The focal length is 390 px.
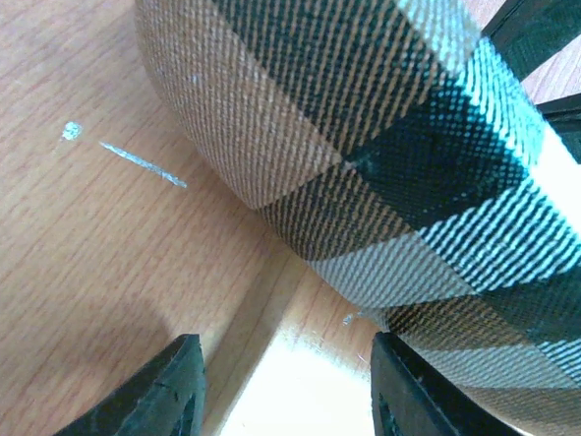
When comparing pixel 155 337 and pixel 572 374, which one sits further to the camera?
pixel 155 337

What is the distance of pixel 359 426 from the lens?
122 millimetres

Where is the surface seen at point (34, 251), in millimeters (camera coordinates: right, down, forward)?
(-59, 8, 86)

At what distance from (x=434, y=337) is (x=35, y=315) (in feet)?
0.286

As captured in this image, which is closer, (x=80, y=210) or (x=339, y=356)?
(x=80, y=210)

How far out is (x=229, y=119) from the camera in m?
0.069

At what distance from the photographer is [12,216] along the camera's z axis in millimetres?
85

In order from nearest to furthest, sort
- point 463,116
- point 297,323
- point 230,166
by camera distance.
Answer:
point 463,116, point 230,166, point 297,323

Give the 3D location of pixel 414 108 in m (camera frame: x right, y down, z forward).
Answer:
(0.016, -0.014, 0.051)

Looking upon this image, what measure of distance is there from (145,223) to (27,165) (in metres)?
0.030

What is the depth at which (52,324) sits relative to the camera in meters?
0.086

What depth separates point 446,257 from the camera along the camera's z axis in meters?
0.063

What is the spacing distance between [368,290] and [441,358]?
23 millimetres

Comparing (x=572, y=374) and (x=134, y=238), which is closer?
(x=572, y=374)

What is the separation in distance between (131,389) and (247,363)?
46mm

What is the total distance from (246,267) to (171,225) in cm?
2.4

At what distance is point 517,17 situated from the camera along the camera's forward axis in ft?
0.303

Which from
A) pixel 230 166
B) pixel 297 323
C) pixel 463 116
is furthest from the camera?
pixel 297 323

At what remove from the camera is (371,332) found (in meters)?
0.131

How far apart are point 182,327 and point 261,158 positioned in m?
0.054

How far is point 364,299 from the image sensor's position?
86 mm

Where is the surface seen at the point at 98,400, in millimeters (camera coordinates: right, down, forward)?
(-45, 42, 88)

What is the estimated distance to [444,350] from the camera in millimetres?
82
